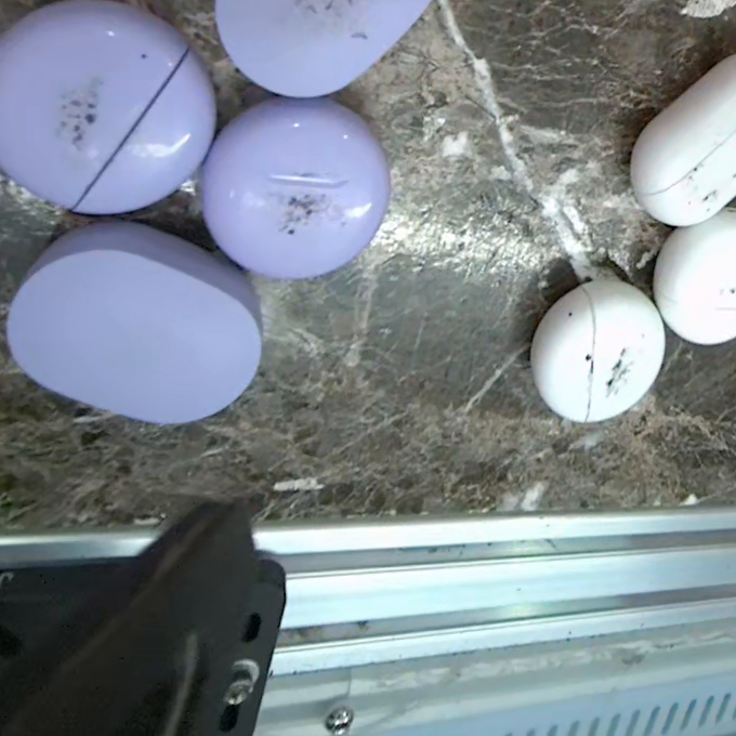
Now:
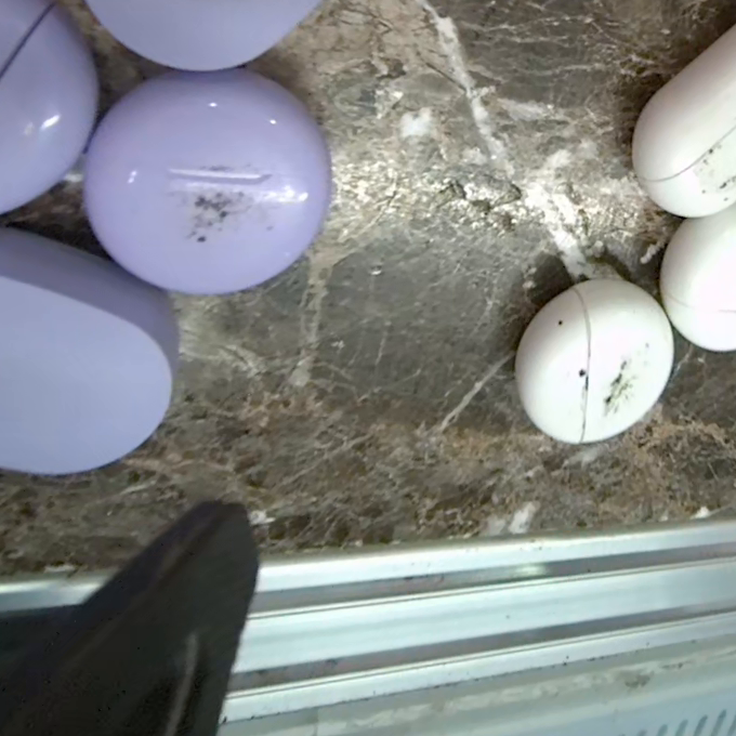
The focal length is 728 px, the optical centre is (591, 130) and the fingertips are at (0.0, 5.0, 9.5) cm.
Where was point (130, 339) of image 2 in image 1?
[231, 313]
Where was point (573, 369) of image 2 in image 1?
[580, 354]
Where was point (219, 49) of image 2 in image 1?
[317, 81]
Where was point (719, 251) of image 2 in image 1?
[702, 255]
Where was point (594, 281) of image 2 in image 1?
[598, 282]
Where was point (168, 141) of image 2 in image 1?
[267, 153]
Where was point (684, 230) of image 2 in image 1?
[673, 237]
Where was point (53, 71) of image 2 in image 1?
[189, 97]
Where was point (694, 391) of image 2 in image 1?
[682, 385]
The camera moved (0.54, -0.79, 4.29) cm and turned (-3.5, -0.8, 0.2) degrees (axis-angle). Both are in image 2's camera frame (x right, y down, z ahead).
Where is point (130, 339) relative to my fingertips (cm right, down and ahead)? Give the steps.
Same point in image 1: (231, 313)
Lens distortion: small
With the camera's turn undone = (231, 313) rotated by (3.5, 0.8, -0.2) degrees = (249, 267)
Disparity in x = 249 - 130 = 119 px
Pixels from centre = 249 - 591 = -342 px
Depth = (focal length × move right - pixels from centre × move ahead) / disparity = (728 × 0.54 - (-342) × 4.29) / 119 = (393.12 - (-1467.18)) / 119 = 1860.3 / 119 = 15.6 cm
Right of the camera ≈ -9.9 cm
Down from the camera ≈ 4.2 cm
From the fingertips = (right, down, depth) - fingertips = (-9.9, 4.2, 15.6) - (0.0, 5.0, 9.5) = (-9.9, -0.8, 6.1) cm
Would the fingertips close on that exact spot? no
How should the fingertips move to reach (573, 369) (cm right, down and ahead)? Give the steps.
Same point in image 1: (580, 354)
Lens distortion: small
With the camera's turn undone = (580, 354) rotated by (3.5, 0.8, -0.2) degrees = (591, 306)
Disparity in y = 306 - 369 = -63 px
Pixels from centre = 306 - 130 = 176 px
Depth = (focal length × move down - pixels from centre × move ahead) / disparity = (728 × (-0.79) - 176 × 4.29) / (-63) = (-575.12 - 755.04) / (-63) = -1330.16 / (-63) = 21.1 cm
Right of the camera ≈ -0.5 cm
Down from the camera ≈ 6.5 cm
From the fingertips = (right, down, depth) - fingertips = (-0.5, 6.5, 21.1) - (0.0, 5.0, 9.5) = (-0.5, 1.5, 11.6) cm
Would the fingertips close on that exact spot? no
